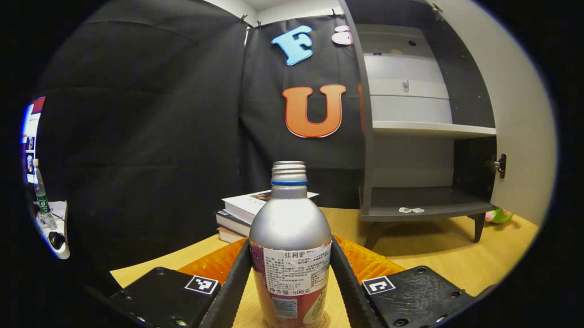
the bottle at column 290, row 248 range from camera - 3.7 in
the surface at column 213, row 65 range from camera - 29.3 in
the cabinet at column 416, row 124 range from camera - 10.2 in
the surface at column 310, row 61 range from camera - 31.9 in
